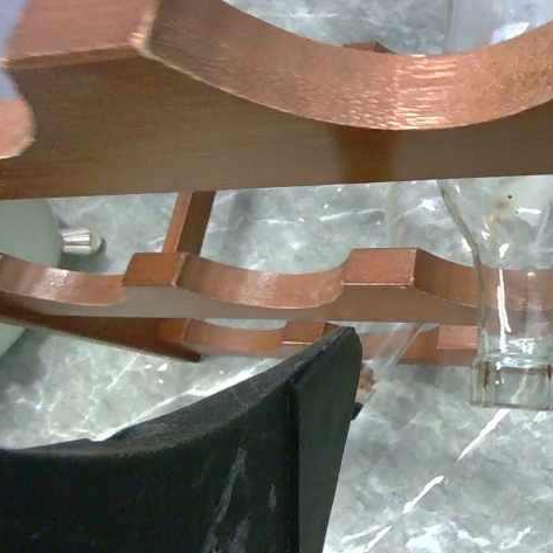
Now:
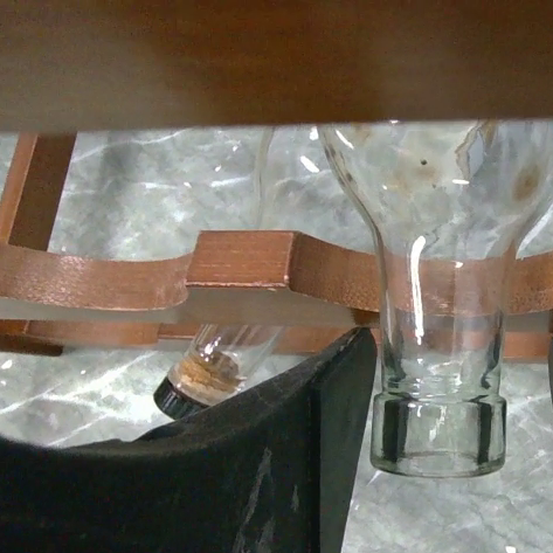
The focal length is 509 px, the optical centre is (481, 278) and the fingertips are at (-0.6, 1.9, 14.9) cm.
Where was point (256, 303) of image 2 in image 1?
[389, 300]
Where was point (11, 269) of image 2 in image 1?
[216, 278]
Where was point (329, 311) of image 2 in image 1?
[439, 306]
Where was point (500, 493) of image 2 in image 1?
out of view
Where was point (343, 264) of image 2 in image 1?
[449, 272]
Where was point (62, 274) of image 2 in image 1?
[246, 282]
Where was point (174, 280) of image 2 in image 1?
[325, 285]
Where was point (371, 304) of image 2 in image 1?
[467, 301]
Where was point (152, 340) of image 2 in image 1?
[276, 347]
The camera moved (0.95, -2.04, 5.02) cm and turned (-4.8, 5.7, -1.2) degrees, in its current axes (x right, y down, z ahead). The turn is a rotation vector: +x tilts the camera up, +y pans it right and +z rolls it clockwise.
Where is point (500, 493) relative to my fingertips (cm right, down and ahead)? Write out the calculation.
In image 1: out of view, so can't triangulate
Estimated depth ≈ 24.2 cm
Right of the camera = (x − centre x) × depth ÷ focal length = (500 − 481) × 24.2 ÷ 509 = 0.9 cm
Down from the camera = (y − centre y) × depth ÷ focal length = (493 − 278) × 24.2 ÷ 509 = 10.2 cm
Offset = (right, down, depth) − fingertips = (0.9, 10.2, 24.2) − (-0.6, 1.9, 14.9) = (1.5, 8.3, 9.3) cm
Is that point where the fingertips would close? no
